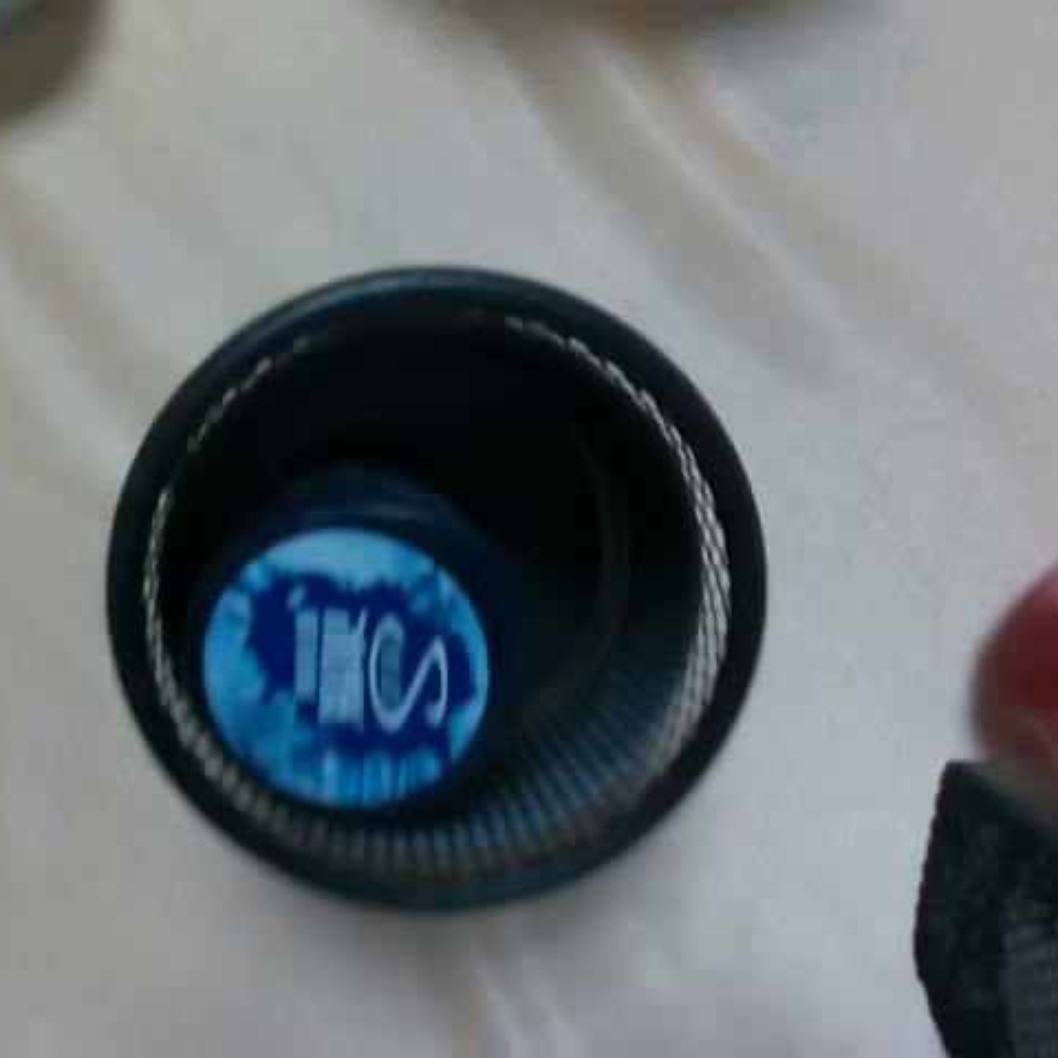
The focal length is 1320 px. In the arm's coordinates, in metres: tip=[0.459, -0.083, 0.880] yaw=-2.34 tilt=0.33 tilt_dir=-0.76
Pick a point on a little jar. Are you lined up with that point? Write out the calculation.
Little jar: pixel (342, 664)
Where the gripper would land: (392, 729)
Offset right in the image ~ -0.007 m
Offset up in the image ~ 0.010 m
Image right, in the arm's axes = (cos(yaw), sin(yaw)) = (cos(-2.34), sin(-2.34)) = (-0.696, -0.718)
Image up, in the arm's axes = (-sin(yaw), cos(yaw)) = (0.718, -0.696)
Move = offset right * image right + offset up * image up = -0.007 * (-0.696, -0.718) + 0.010 * (0.718, -0.696) = (0.012, -0.002) m
Goal = tip + move = (0.459, -0.083) + (0.012, -0.002) = (0.471, -0.085) m
Distance to move = sqrt(0.012**2 + (-0.002)**2) = 0.012 m
Lined up (within 0.02 m)? 0.012 < 0.02, so yes
